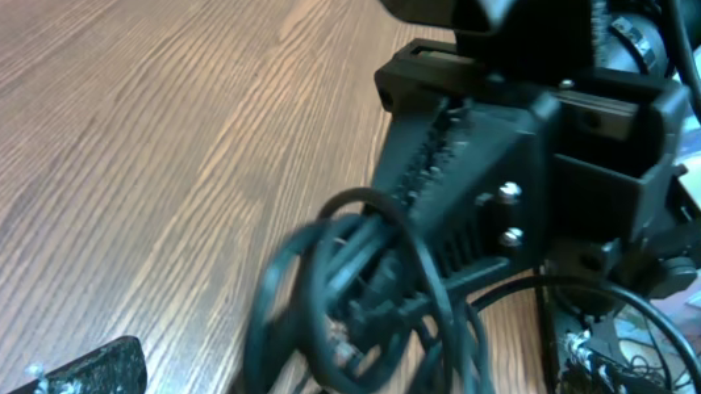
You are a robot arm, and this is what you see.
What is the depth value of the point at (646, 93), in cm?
about 11.5 cm
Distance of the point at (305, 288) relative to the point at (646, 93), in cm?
about 10.6 cm
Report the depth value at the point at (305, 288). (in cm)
about 10.6 cm
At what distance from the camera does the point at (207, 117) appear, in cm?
about 47.7 cm
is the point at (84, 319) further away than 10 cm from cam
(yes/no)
yes
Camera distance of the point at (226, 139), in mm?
about 463 mm
